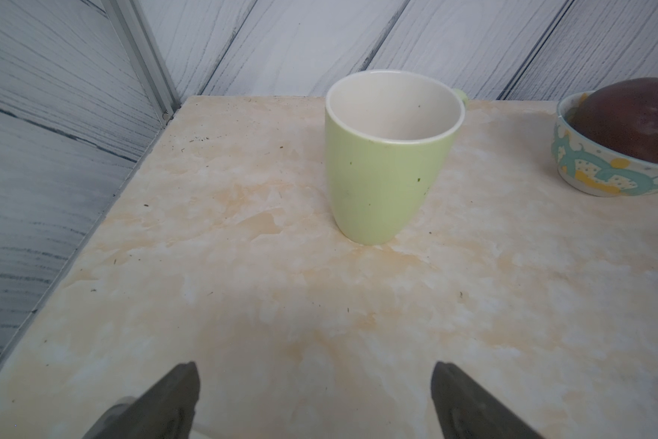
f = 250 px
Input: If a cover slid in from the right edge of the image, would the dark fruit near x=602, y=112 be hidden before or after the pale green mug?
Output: before
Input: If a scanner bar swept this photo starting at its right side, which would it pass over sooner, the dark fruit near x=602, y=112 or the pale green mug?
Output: the dark fruit
